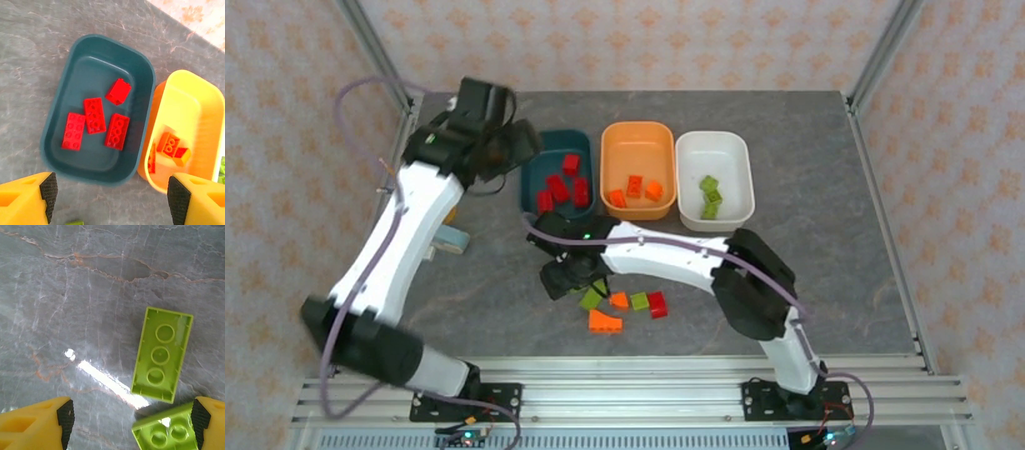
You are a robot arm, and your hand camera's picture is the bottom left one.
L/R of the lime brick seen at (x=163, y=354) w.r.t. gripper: right
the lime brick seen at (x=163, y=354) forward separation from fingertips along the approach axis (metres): 0.043
